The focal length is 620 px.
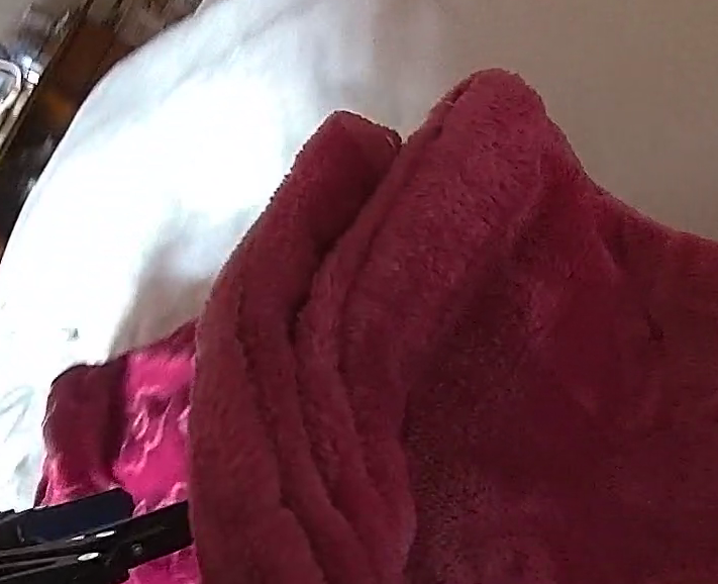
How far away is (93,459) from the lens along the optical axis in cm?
42.4

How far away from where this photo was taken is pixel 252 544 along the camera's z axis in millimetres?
83

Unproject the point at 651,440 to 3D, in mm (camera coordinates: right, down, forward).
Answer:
(91, 42, 175)

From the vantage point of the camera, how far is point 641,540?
0.163 metres

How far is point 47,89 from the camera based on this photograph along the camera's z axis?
1.857 meters

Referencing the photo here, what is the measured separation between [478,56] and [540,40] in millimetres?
47

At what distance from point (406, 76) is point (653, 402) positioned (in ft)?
1.122

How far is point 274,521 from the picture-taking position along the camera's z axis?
86 mm

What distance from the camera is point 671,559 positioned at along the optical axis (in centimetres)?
15.9

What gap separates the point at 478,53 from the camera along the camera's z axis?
0.422m

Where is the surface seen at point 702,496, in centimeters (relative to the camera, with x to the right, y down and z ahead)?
(10.7, 5.8, 16.6)

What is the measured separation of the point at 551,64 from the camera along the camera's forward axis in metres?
0.385

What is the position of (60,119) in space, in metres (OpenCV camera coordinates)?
(-0.978, -0.616, 1.896)

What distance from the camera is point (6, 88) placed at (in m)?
1.878
